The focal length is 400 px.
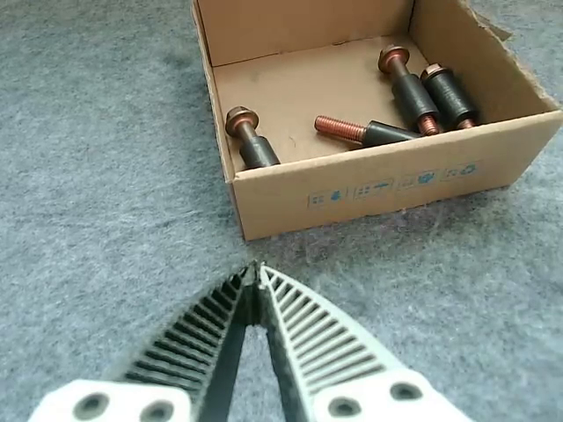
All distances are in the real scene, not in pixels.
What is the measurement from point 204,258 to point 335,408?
0.467ft

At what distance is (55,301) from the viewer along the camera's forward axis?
196mm

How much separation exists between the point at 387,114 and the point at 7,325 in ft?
0.78

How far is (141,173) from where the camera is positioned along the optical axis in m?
0.24

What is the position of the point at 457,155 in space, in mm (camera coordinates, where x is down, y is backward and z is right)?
(-25, -178, 79)

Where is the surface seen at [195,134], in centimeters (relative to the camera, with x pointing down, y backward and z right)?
(-4.8, -25.3, -5.5)

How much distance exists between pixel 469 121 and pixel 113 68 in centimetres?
24.8

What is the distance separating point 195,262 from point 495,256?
0.492 feet

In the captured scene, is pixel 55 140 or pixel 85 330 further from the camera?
pixel 55 140

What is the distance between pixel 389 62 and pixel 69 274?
0.754ft

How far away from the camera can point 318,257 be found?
0.661ft

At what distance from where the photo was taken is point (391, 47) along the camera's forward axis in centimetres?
25.9

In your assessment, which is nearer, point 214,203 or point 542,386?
point 542,386

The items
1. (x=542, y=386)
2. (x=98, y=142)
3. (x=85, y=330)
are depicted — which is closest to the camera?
(x=542, y=386)

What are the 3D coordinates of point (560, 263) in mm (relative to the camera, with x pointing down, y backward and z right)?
(26, -193, 136)

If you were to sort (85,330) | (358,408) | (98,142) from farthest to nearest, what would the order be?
(98,142) → (85,330) → (358,408)

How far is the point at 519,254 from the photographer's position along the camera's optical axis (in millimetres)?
197

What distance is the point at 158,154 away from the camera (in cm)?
24.6

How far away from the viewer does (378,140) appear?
0.22 m

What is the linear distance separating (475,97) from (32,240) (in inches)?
10.40

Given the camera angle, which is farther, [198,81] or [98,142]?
[198,81]

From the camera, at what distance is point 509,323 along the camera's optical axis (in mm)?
179

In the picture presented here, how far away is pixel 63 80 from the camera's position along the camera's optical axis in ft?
0.95
